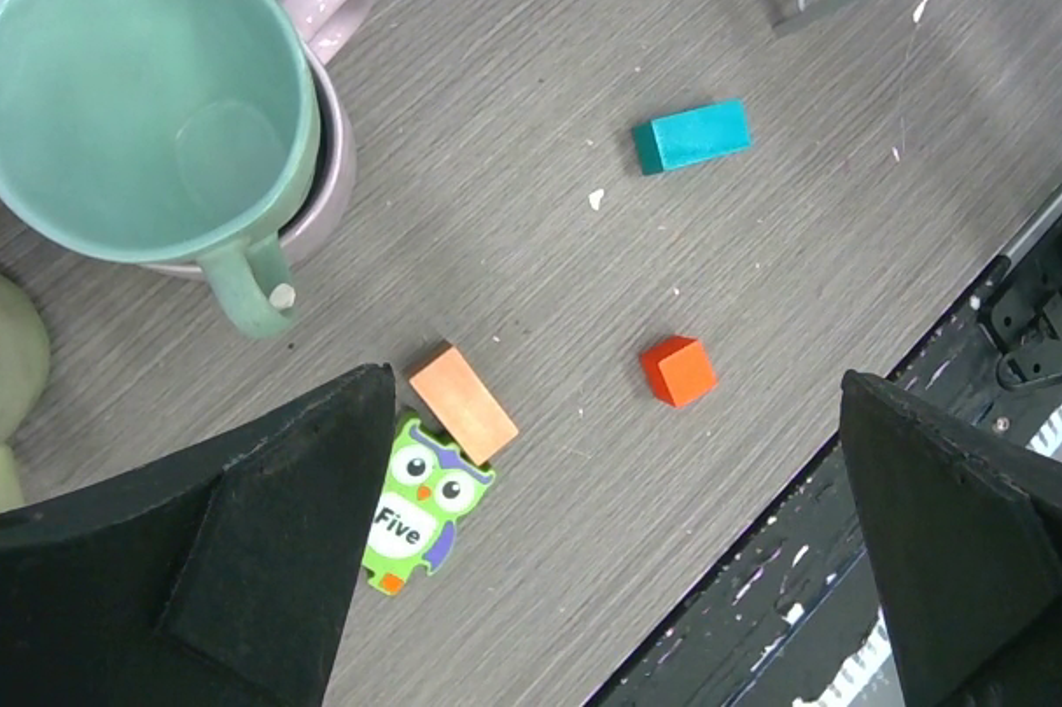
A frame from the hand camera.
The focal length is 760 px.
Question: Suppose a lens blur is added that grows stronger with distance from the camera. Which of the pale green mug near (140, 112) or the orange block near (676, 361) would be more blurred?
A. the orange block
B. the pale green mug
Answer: A.

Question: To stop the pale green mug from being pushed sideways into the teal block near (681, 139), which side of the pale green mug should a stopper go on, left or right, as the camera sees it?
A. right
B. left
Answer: A.

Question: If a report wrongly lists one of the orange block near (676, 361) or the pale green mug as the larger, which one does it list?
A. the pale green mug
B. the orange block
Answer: B.

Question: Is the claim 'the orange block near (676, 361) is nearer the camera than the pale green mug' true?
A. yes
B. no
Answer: B.

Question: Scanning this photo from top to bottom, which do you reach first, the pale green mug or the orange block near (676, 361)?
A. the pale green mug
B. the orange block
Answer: A.

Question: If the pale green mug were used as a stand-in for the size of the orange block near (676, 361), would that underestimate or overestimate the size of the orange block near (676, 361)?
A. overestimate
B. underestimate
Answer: A.

